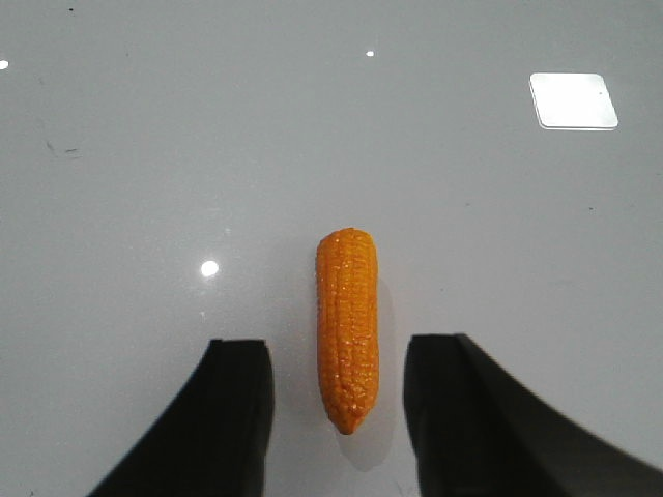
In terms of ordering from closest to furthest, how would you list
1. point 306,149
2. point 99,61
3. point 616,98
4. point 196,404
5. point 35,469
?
point 196,404 < point 35,469 < point 306,149 < point 616,98 < point 99,61

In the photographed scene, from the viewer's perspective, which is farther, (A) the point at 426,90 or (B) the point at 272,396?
(A) the point at 426,90

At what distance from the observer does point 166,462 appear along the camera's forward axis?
0.248 ft

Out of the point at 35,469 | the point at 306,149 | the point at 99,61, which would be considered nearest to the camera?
the point at 35,469

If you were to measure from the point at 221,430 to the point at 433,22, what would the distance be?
56.3 centimetres

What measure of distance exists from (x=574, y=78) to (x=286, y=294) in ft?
1.191

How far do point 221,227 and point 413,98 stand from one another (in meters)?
0.227

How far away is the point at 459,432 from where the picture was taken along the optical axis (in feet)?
0.278

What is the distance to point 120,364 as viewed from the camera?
35.1 cm

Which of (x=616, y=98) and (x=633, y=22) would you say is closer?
(x=616, y=98)

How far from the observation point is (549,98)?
0.492m

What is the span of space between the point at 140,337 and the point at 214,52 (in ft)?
1.034

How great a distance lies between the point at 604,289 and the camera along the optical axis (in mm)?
380

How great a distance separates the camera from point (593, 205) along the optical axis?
42.3 centimetres

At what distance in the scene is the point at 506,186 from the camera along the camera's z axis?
1.423 feet

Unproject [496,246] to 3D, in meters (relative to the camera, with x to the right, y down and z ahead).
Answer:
(0.132, 0.008, 0.401)

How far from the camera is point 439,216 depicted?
1.369 feet

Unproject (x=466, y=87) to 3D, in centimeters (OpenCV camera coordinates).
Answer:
(13.6, -14.6, 50.3)

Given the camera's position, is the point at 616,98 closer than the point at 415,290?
No

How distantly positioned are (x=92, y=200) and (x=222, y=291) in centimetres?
14.6

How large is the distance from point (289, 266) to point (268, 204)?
6.3 cm

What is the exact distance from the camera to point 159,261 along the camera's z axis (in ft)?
1.300

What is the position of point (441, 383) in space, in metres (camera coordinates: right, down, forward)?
(0.021, 0.028, 0.096)
